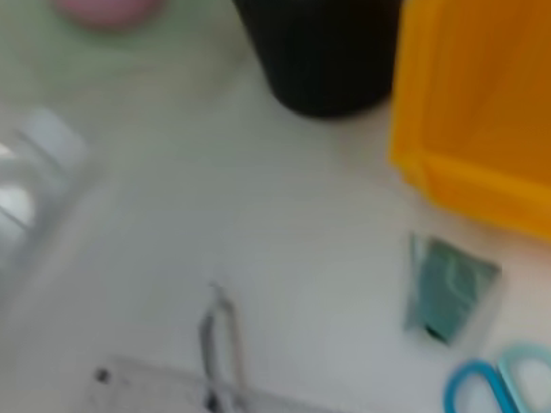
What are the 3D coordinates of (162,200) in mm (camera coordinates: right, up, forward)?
(-58, 3, 428)

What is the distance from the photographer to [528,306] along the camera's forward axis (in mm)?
357

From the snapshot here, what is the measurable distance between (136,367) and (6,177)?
126mm

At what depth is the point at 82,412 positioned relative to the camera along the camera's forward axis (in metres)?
0.383

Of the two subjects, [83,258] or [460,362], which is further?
[83,258]

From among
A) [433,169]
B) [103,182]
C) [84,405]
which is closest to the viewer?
[433,169]

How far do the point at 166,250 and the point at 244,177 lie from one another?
0.054m

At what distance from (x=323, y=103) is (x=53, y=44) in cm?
18.3

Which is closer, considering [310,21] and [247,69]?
[310,21]

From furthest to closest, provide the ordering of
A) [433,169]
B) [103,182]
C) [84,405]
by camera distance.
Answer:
[103,182]
[84,405]
[433,169]

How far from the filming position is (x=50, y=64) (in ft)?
1.597

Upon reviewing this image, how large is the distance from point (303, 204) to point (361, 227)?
3.3 cm

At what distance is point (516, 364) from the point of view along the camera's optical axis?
346mm

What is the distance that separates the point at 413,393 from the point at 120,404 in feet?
0.431

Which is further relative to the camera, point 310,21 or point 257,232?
point 257,232

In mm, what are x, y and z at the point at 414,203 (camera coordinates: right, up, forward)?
(67, 2, 393)

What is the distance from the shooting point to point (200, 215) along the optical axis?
418 millimetres

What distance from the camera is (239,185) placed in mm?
421

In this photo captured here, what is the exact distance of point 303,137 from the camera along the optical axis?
425mm

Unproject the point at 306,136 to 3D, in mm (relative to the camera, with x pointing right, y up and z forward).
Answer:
(16, 36, 425)

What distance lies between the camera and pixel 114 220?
429 mm

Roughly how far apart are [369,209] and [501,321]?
0.083 metres

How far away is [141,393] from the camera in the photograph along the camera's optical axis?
381 millimetres
